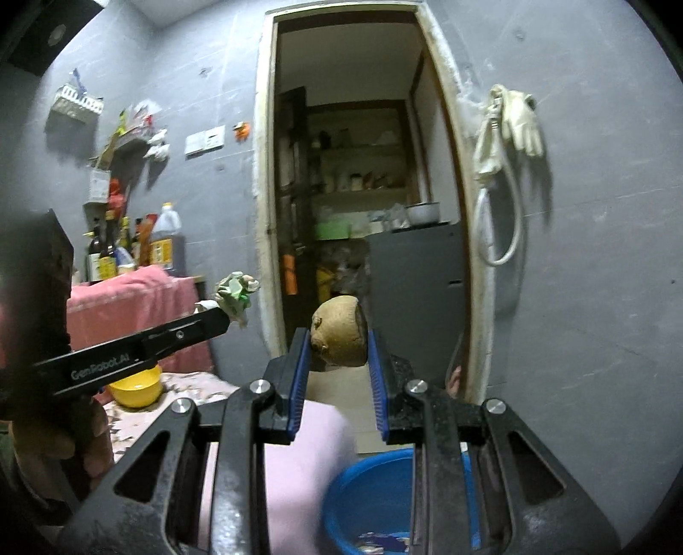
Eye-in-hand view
| camera proximity the spot at pixel [538, 376] vs the spot at pixel [372, 217] | The spot at pixel [538, 376] |
| further back: the spot at pixel [343, 453] or the spot at pixel [465, 261] | The spot at pixel [465, 261] |
| the spot at pixel [281, 331] z-depth | 87.7 centimeters |
| distance the spot at pixel [118, 247] to the spot at pixel [372, 217] | 182.5 centimeters |
| further back: the spot at pixel [326, 416] or the spot at pixel [118, 247] | The spot at pixel [118, 247] |
| range the spot at pixel [326, 416] to the spot at pixel [343, 453] | 7.6 centimeters |
